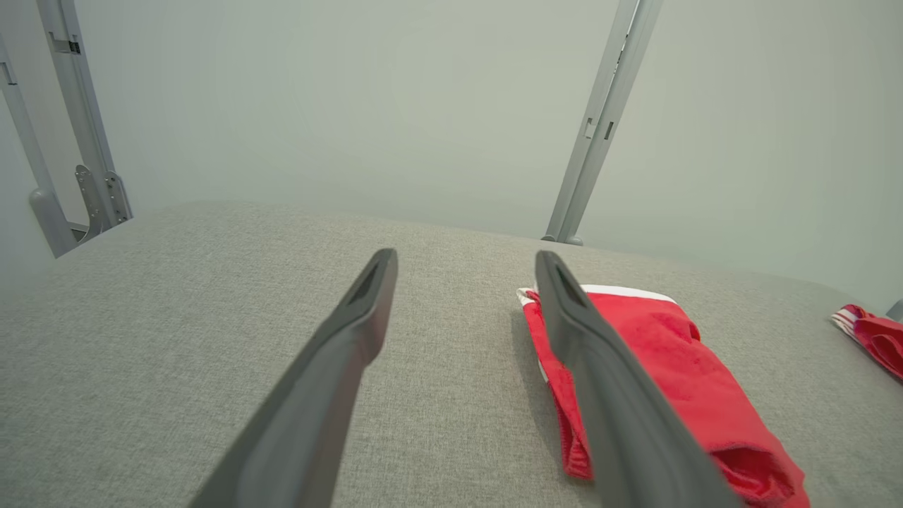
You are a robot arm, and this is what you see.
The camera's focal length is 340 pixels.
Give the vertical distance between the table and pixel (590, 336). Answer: Around 15.5 cm
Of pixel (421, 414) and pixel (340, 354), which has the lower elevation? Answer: Pixel (421, 414)
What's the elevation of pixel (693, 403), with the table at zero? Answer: Around 2.3 cm
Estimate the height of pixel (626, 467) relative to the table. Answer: Around 14.9 cm
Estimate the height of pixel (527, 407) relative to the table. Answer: Around 0.0 cm
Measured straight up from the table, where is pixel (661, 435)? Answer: Around 15.4 cm
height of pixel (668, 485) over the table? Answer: Around 15.3 cm
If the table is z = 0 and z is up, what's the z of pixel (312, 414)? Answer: Around 14.8 cm
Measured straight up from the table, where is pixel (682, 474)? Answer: Around 15.4 cm
